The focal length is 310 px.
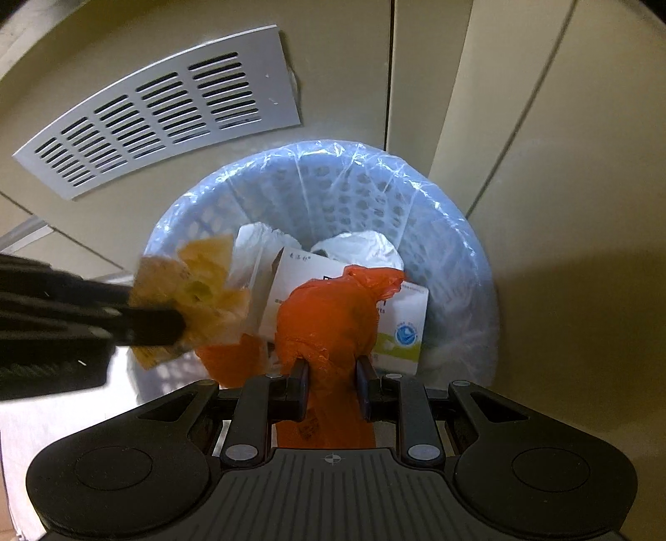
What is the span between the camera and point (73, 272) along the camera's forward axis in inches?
13.89

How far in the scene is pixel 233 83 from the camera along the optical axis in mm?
148

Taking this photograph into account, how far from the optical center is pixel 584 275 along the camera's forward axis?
8.9 cm

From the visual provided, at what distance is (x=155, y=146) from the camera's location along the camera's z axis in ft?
0.602

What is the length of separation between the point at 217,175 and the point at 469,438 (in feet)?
0.722

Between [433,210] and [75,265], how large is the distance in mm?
444

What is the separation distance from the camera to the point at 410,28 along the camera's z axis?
122 mm

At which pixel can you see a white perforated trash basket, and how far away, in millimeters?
(462, 241), 176 millimeters

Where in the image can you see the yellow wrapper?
(195, 291)

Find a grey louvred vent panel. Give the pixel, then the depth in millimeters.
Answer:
(162, 108), 155 millimeters

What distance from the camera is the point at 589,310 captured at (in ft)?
0.289

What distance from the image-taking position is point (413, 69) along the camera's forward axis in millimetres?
150

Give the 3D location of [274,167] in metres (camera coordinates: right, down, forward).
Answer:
(-0.038, -0.086, 0.213)

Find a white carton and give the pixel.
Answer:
(299,279)

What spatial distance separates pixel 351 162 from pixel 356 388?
146 mm

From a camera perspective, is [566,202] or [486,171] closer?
[566,202]

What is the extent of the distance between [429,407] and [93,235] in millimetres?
359

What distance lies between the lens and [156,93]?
141 mm

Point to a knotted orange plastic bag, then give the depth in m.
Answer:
[328, 321], 0.148 m

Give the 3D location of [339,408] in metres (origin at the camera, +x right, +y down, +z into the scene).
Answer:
(0.005, 0.051, 0.128)

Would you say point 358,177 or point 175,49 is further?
point 358,177

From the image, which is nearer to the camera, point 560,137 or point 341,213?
point 560,137
